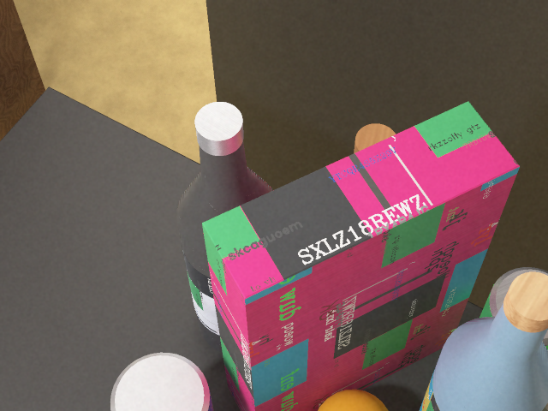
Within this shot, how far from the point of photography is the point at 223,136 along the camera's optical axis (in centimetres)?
59.1

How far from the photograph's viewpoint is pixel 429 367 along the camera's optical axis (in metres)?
0.83

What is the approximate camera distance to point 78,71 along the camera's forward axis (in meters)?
1.93

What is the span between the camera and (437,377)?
64.2 cm

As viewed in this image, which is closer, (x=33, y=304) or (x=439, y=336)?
(x=439, y=336)

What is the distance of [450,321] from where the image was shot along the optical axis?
2.577 ft

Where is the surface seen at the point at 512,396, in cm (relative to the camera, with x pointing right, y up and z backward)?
(14.9, -11.9, -59.7)

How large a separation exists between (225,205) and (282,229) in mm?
89

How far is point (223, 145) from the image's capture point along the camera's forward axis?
0.59 m

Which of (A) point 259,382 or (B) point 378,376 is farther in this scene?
(B) point 378,376

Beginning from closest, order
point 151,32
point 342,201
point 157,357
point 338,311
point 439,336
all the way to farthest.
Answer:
point 342,201, point 338,311, point 157,357, point 439,336, point 151,32

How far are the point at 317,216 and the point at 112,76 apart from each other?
1415 millimetres

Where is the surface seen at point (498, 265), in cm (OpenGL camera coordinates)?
(32.4, -8.7, -137.4)

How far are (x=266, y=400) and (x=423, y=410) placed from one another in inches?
4.61

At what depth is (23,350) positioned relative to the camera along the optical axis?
0.84 metres

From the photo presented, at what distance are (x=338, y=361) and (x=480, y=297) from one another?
79.7 centimetres

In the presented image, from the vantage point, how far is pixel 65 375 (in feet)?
2.72
